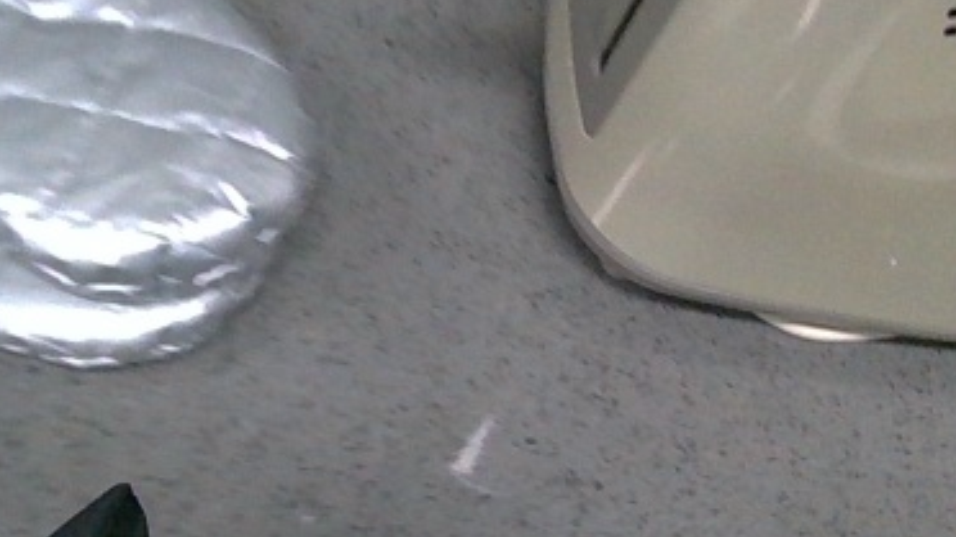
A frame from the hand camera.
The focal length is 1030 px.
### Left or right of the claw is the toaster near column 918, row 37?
right

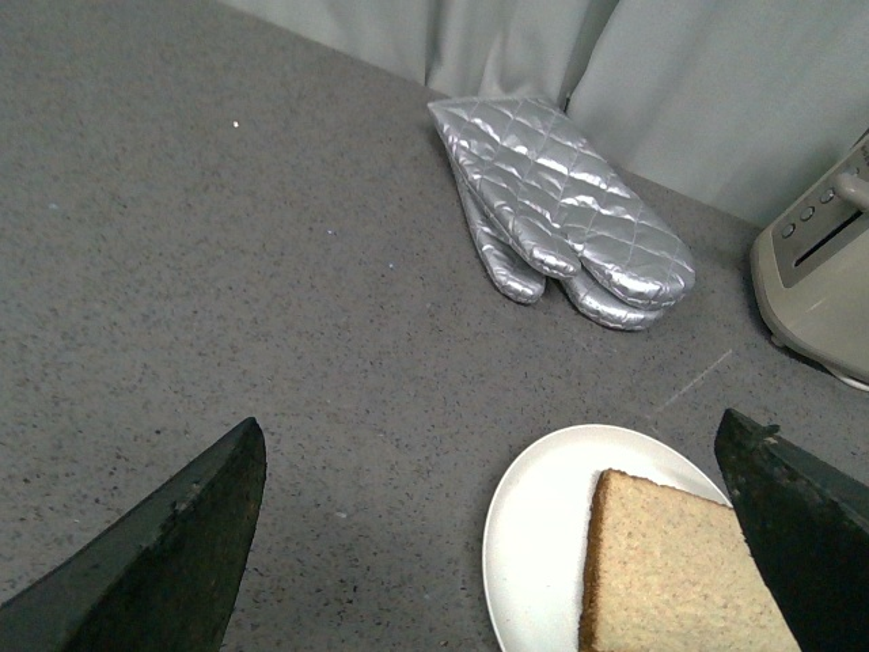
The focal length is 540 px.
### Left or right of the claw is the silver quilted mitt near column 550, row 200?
right

